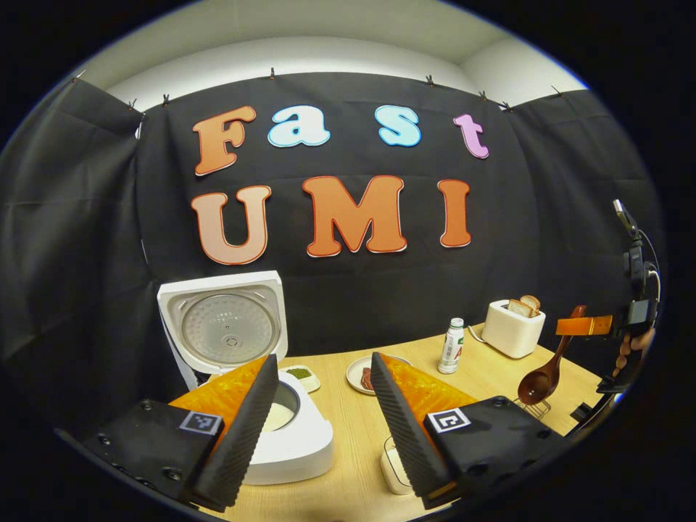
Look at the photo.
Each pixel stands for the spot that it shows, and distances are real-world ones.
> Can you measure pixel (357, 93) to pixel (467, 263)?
Approximately 899 millimetres.
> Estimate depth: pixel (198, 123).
It's roughly 672 millimetres from the lens.
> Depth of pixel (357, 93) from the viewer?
Looks like 717 millimetres.
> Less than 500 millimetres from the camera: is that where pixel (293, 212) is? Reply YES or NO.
NO
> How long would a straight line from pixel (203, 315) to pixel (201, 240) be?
Estimated: 527 millimetres.
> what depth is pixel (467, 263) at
About 841 millimetres.
